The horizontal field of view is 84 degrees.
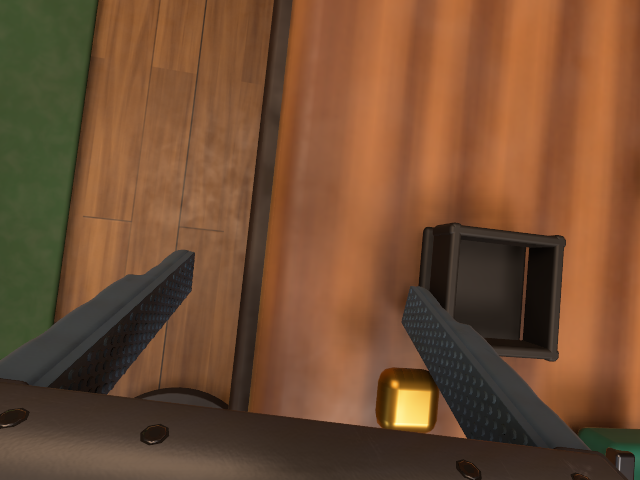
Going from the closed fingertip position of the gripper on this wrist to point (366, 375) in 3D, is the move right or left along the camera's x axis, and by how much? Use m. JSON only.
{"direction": "right", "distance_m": 0.039}

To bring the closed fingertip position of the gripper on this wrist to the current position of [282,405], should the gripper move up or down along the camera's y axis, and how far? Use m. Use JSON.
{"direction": "down", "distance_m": 0.070}

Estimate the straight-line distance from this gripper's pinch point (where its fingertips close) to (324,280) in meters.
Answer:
0.017

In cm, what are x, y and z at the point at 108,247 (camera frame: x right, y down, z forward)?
(-60.2, 2.1, 101.6)

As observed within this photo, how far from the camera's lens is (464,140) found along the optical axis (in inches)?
9.20

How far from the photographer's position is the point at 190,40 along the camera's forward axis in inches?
42.19

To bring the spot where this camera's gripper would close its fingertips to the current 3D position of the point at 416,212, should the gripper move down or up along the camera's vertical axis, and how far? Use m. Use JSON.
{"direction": "up", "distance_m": 0.045}

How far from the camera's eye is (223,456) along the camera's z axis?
61 mm

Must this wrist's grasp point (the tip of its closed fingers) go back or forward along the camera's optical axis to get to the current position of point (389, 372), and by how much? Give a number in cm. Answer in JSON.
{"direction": "back", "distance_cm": 3.8}

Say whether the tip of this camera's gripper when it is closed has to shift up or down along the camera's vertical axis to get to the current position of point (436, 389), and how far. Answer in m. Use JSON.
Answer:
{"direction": "down", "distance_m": 0.042}

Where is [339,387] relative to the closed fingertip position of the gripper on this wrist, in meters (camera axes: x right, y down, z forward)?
(0.022, 0.061, 0.009)

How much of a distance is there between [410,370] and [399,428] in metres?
0.026

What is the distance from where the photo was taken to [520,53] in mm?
242

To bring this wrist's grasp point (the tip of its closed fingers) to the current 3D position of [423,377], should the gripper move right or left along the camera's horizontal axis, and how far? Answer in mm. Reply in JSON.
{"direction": "right", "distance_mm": 59}

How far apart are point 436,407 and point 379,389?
28mm

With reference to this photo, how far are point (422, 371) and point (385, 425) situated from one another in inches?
1.19

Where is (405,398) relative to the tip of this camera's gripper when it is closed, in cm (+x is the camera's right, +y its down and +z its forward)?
(5.0, 4.5, -4.3)

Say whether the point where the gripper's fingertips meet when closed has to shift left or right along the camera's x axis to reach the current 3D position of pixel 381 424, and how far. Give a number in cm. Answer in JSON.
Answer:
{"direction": "right", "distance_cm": 3.9}

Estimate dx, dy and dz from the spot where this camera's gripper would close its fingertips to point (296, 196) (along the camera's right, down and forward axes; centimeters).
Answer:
(-0.4, -5.4, 1.1)

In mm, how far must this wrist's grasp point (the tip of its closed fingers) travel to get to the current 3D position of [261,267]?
73
